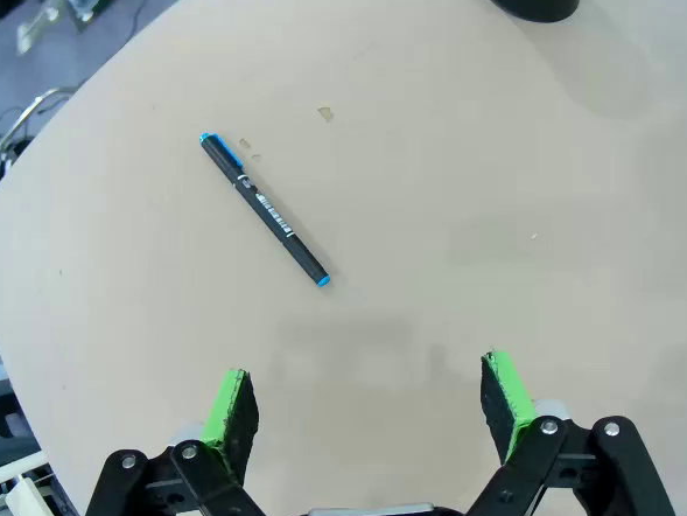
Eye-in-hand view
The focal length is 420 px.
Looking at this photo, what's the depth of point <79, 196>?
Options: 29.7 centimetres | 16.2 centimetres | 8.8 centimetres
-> 29.7 centimetres
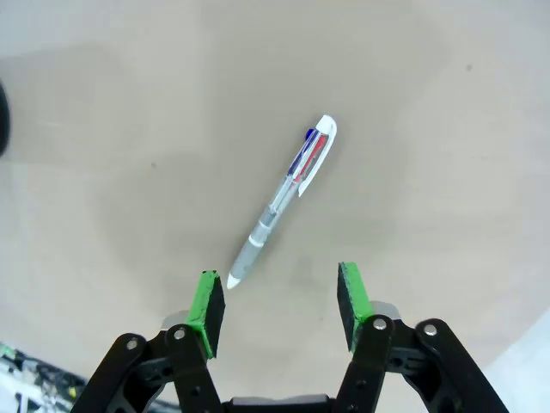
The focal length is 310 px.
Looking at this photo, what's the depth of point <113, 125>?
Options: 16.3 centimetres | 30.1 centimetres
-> 16.3 centimetres
